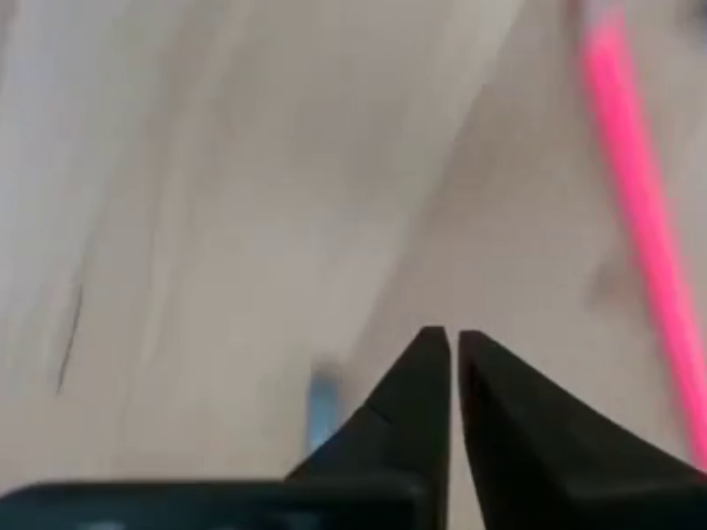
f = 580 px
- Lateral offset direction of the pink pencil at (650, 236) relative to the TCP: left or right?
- right
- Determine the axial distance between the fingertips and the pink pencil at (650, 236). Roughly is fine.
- 0.03 m
